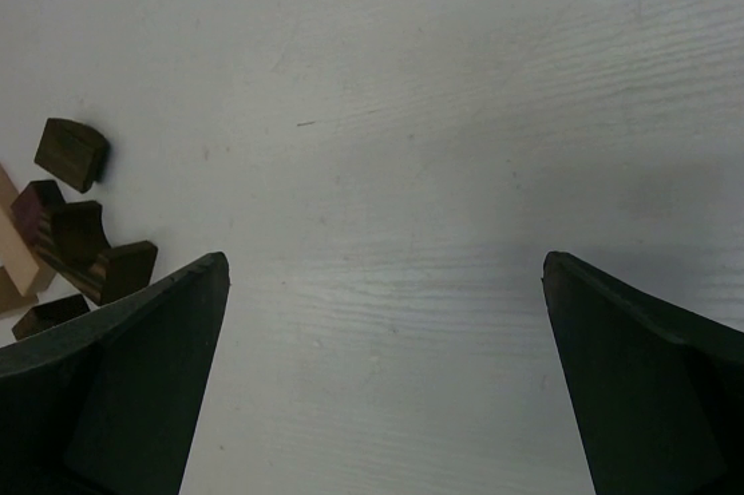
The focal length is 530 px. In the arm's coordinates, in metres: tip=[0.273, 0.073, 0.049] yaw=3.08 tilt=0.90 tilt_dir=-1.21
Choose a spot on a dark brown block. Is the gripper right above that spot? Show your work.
Dark brown block: pixel (71, 150)
Spot straight below the gripper: (459, 224)
Gap right in the picture ≈ -0.212 m
Gap up in the picture ≈ 0.027 m
Picture right, in the arm's axes = (cos(yaw), sin(yaw)) = (cos(3.08), sin(3.08)) = (-0.998, 0.062)
Picture up, in the arm's axes = (-sin(yaw), cos(yaw)) = (-0.062, -0.998)
Move = gap right * picture right + gap up * picture up = -0.212 * (-0.998, 0.062) + 0.027 * (-0.062, -0.998) = (0.210, -0.040) m
New position = tip + move = (0.273, 0.073) + (0.210, -0.040) = (0.483, 0.033) m
Distance to move = sqrt(0.210^2 + (-0.040)^2) = 0.214 m
Lined up (within 0.02 m)? 0.214 >= 0.02, so no
